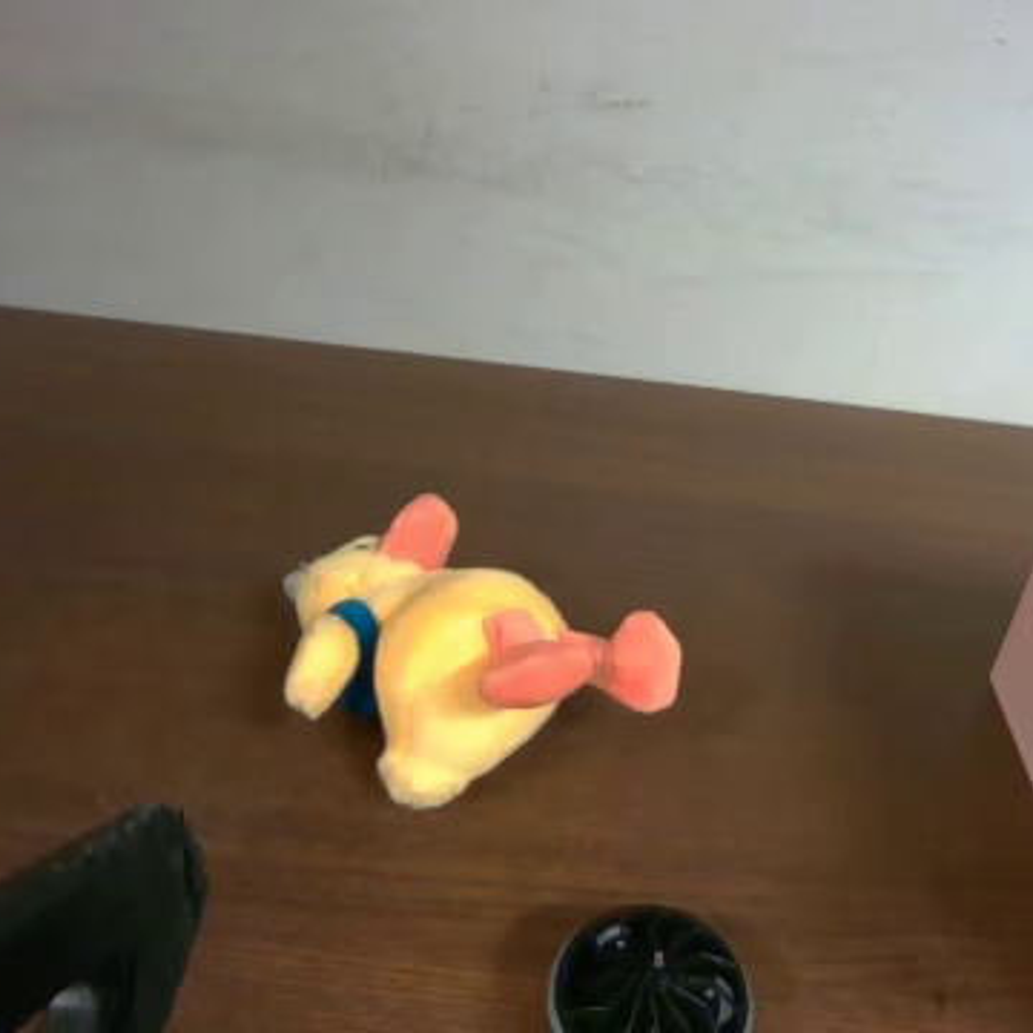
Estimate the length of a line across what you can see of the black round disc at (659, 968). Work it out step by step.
Real span ≈ 4.9 cm
Endpoints: (555, 968), (741, 968)
Apparent span = 741 - 555 = 186 px
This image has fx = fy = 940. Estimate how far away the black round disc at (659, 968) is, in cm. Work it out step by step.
Distance = focal length · real span / apparent span = 940 · 4.9 / 186 = 24.8 cm
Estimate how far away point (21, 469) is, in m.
0.451
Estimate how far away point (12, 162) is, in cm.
56.5
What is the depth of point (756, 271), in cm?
58.2
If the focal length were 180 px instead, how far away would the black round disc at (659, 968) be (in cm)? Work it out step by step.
Distance = focal length · real span / apparent span = 180 · 4.9 / 186 = 4.7 cm
